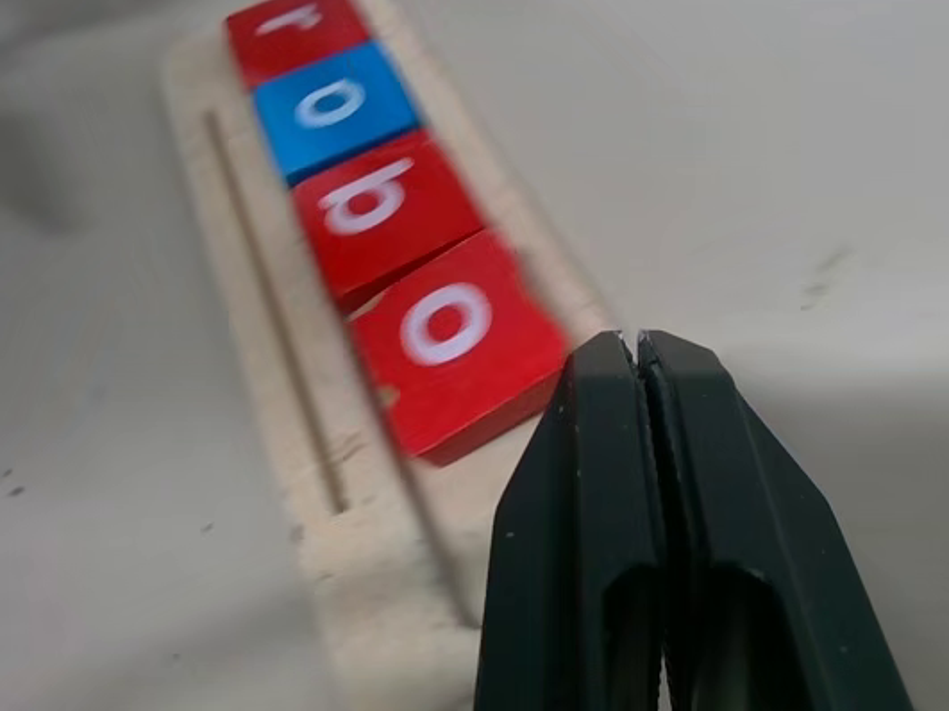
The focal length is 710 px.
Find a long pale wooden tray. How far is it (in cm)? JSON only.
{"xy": [390, 531], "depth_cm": 10.8}
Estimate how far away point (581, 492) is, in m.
0.07
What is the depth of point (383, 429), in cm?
11.6
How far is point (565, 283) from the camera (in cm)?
12.9
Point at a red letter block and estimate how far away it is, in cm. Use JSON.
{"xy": [461, 354], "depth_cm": 11.6}
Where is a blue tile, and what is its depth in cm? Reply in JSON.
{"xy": [335, 108], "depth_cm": 15.2}
